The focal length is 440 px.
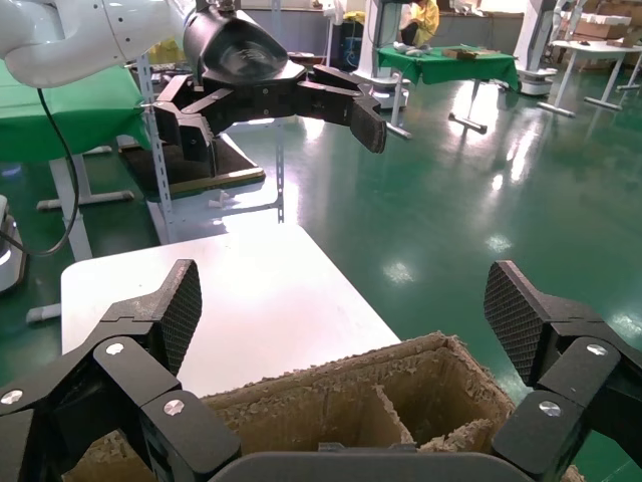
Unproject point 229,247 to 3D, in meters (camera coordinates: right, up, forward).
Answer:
(-0.228, -0.016, 1.084)

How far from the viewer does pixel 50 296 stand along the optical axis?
5.915 feet

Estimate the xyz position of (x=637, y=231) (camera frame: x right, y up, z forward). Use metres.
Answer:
(1.899, 0.057, 2.636)

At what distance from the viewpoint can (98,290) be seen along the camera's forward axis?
91.2cm

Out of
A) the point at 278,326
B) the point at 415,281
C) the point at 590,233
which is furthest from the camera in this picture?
the point at 590,233

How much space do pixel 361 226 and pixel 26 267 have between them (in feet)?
5.65

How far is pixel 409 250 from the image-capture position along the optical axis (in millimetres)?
2400

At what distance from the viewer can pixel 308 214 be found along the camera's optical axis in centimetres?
273.1

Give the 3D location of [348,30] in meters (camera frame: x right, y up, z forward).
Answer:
(0.352, 2.701, 5.641)

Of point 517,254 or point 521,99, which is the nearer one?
point 517,254

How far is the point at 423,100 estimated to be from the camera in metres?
4.95

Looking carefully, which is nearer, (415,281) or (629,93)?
(415,281)

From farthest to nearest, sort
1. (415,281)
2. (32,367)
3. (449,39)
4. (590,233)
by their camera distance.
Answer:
(449,39)
(590,233)
(415,281)
(32,367)

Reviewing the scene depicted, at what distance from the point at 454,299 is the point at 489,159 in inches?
74.49

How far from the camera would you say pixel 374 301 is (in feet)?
6.66

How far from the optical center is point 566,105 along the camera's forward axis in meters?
5.02

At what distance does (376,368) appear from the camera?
1.437ft

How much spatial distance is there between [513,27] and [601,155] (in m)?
4.17

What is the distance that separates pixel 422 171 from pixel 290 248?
2399 millimetres

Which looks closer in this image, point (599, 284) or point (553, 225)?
point (599, 284)

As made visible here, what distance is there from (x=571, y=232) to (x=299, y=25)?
14.403 feet

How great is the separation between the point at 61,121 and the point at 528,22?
573.6cm

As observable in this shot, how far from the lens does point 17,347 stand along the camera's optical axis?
5.148ft
